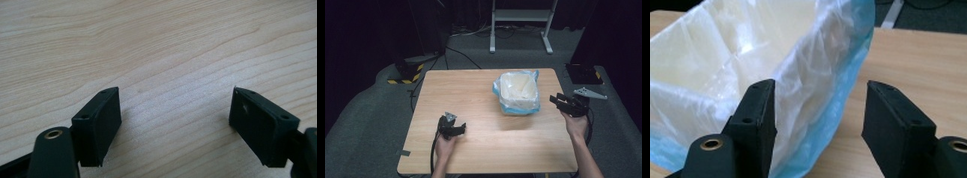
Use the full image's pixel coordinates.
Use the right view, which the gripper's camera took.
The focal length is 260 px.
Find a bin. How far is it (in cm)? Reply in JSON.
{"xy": [725, 54], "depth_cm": 31.1}
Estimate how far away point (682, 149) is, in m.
0.208
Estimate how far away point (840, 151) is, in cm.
29.1
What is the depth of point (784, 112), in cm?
17.3
